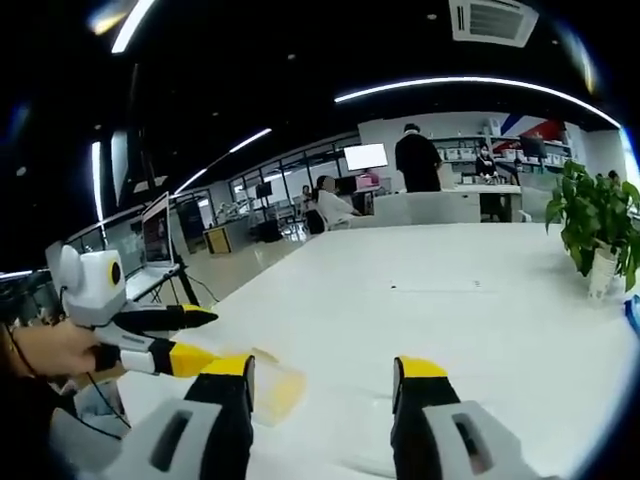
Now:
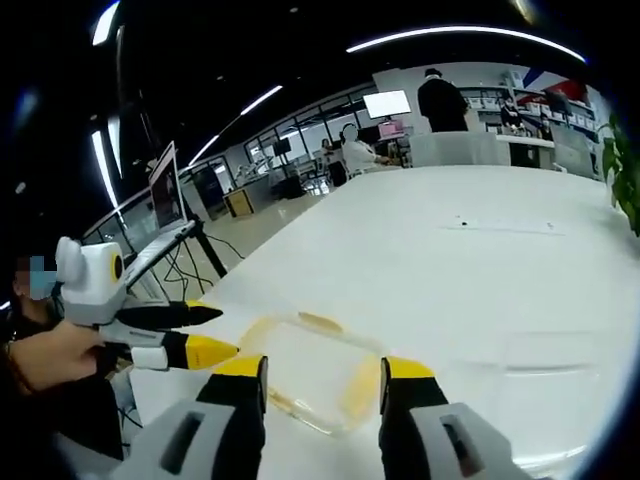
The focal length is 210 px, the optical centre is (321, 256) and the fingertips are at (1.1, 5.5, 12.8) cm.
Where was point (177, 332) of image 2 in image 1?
[166, 339]
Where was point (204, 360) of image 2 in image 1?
[187, 369]
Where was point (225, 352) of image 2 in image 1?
[205, 364]
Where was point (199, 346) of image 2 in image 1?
[183, 355]
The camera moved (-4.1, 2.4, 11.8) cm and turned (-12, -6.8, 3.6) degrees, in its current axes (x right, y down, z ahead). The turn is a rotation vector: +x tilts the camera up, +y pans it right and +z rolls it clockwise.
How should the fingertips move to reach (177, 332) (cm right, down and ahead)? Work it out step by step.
In image 1: (166, 339)
Lens distortion: too large to triangulate
Depth ≈ 13.8 cm
Right of the camera ≈ -12.1 cm
Down from the camera ≈ 6.4 cm
From the fingertips = (right, down, depth) − fingertips = (-12.1, 6.4, 13.8) − (1.1, 5.5, 12.8) = (-13.2, 0.9, 1.0) cm
Between the fingers? no
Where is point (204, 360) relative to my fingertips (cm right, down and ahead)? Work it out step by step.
In image 1: (187, 369)
Lens distortion: too large to triangulate
Depth ≈ 13.4 cm
Right of the camera ≈ -9.3 cm
Down from the camera ≈ 8.3 cm
From the fingertips = (right, down, depth) − fingertips = (-9.3, 8.3, 13.4) − (1.1, 5.5, 12.8) = (-10.4, 2.8, 0.6) cm
Between the fingers? no
